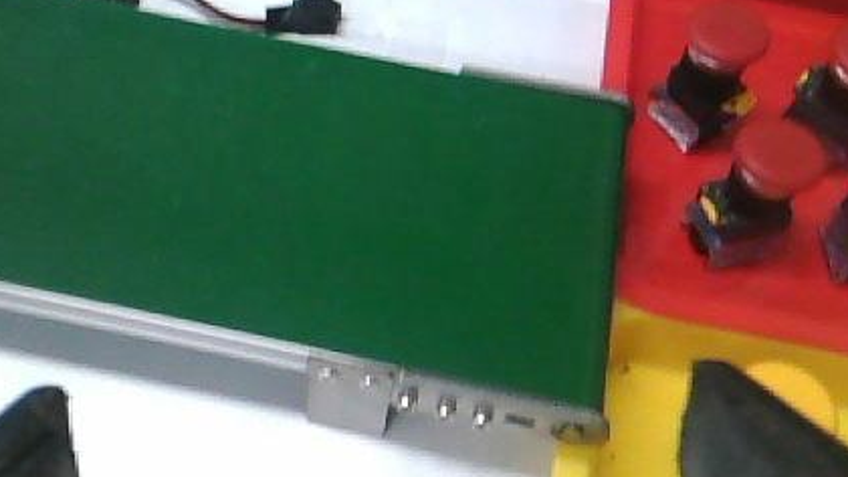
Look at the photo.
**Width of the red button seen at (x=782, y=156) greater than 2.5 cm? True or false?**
True

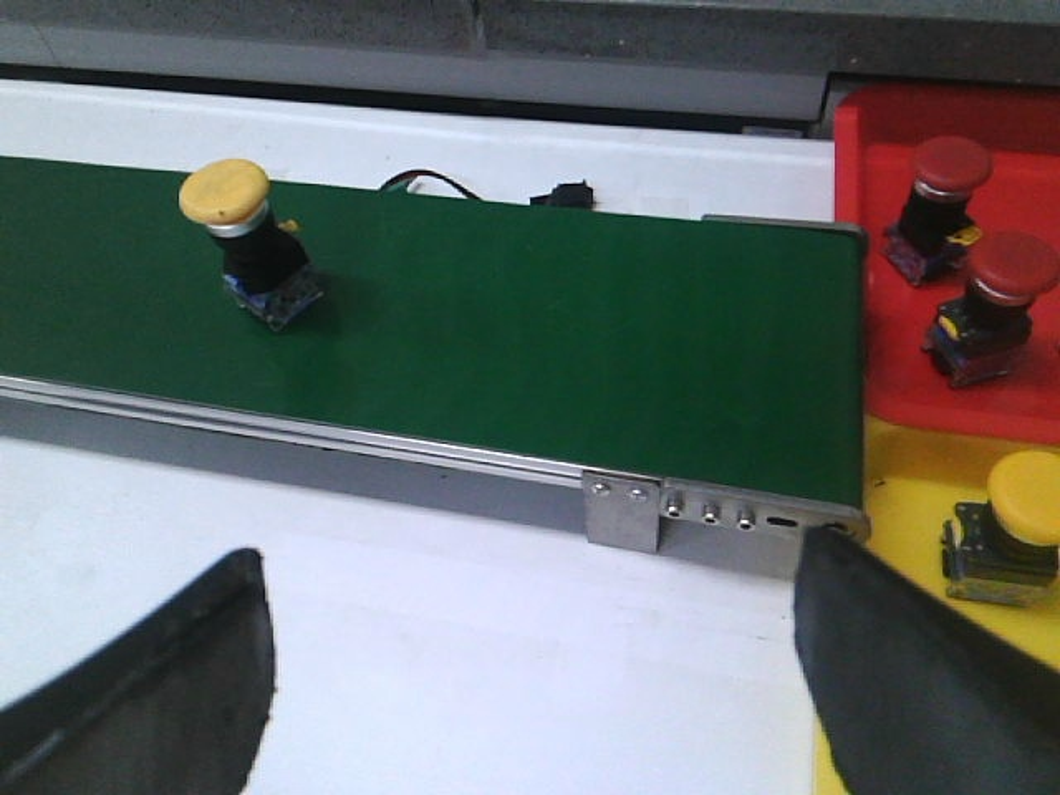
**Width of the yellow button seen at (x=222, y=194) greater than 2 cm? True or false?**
True

